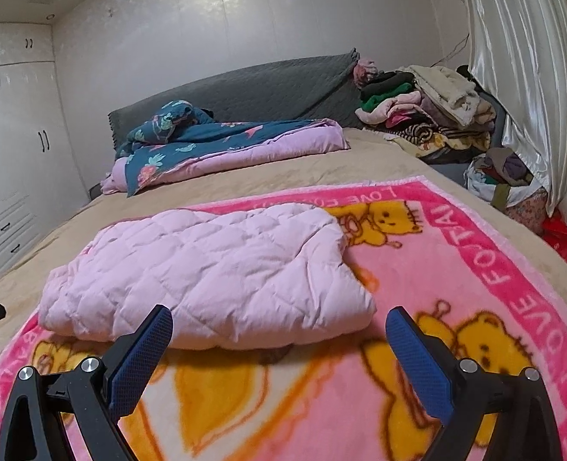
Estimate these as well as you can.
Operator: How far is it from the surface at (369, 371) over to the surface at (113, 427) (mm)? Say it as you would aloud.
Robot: two hundred sixty millimetres
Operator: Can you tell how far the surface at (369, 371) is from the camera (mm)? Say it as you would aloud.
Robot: two hundred forty-one millimetres
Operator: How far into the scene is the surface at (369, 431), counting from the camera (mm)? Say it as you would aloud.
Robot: one hundred seventy-eight millimetres
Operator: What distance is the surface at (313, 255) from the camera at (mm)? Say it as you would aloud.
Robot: three hundred twenty-three millimetres
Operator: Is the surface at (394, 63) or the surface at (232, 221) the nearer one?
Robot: the surface at (232, 221)
